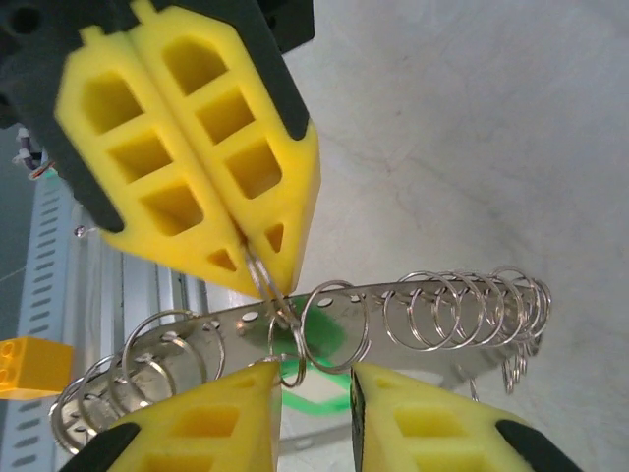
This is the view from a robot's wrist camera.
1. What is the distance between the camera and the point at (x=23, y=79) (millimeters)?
I'd estimate 77 millimeters.
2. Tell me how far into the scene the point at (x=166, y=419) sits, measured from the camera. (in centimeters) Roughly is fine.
That's 7 centimeters.
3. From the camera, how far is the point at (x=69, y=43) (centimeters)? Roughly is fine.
Estimated at 8 centimeters.
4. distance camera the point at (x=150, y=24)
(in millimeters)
The depth is 77 millimeters.
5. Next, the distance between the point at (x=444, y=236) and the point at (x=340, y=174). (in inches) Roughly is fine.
I get 4 inches.
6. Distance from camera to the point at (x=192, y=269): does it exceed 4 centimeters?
yes
